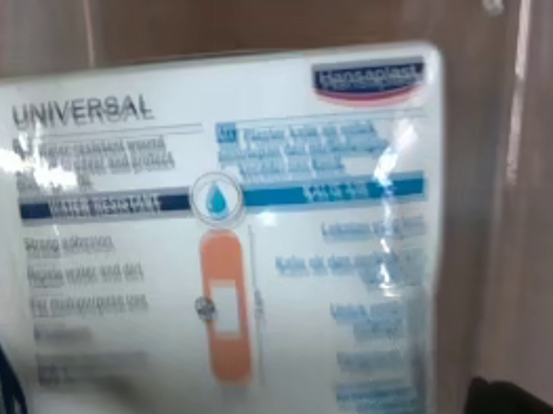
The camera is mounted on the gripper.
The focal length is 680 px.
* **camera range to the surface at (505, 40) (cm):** 15.1
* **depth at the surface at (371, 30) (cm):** 14.9
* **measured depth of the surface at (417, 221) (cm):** 11.4
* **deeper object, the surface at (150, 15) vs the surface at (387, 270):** surface at (150, 15)
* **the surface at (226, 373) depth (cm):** 11.6
